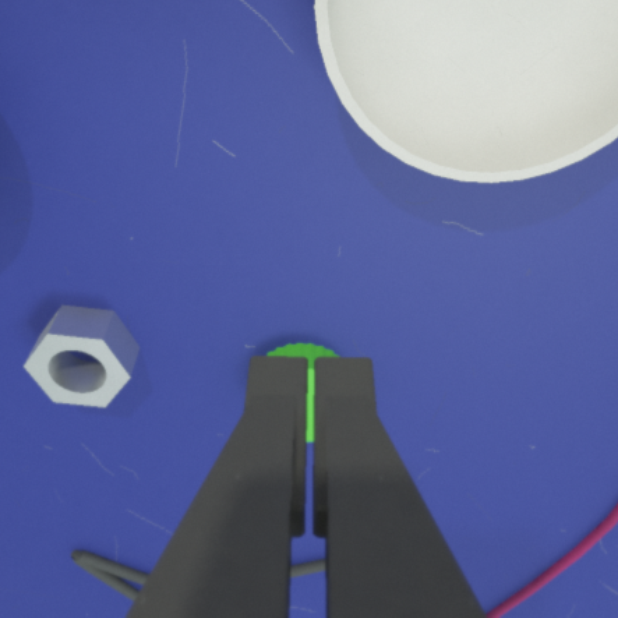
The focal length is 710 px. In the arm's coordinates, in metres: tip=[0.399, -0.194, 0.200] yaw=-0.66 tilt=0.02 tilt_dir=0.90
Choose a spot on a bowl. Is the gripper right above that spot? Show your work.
Bowl: pixel (507, 48)
Going straight down, the gripper lands at: (314, 119)
Gap right in the picture: about 0.054 m
Gap up in the picture: about 0.024 m
Picture right, in the arm's axes = (cos(yaw), sin(yaw)) = (cos(-0.66), sin(-0.66)) = (0.790, -0.613)
Picture up, in the arm's axes = (-sin(yaw), cos(yaw)) = (0.613, 0.790)
Move = gap right * picture right + gap up * picture up = 0.054 * (0.790, -0.613) + 0.024 * (0.613, 0.790) = (0.057, -0.014) m
Goal = tip + move = (0.399, -0.194) + (0.057, -0.014) = (0.456, -0.208) m
Distance to move = sqrt(0.057^2 + (-0.014)^2) = 0.059 m
Lined up (within 0.02 m)? 0.059 >= 0.02, so no
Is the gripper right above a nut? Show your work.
Nut: pixel (76, 371)
Going straight down, the gripper lands at: (314, 119)
Gap right in the picture: about -0.089 m
Gap up in the picture: about -0.098 m
Picture right, in the arm's axes = (cos(yaw), sin(yaw)) = (cos(-0.66), sin(-0.66)) = (0.790, -0.613)
Picture up, in the arm's axes = (-sin(yaw), cos(yaw)) = (0.613, 0.790)
Move = gap right * picture right + gap up * picture up = -0.089 * (0.790, -0.613) + (-0.098) * (0.613, 0.790) = (-0.130, -0.023) m
Goal = tip + move = (0.399, -0.194) + (-0.130, -0.023) = (0.269, -0.217) m
Distance to move = sqrt((-0.130)^2 + (-0.023)^2) = 0.132 m
Lined up (within 0.02 m)? 0.132 >= 0.02, so no
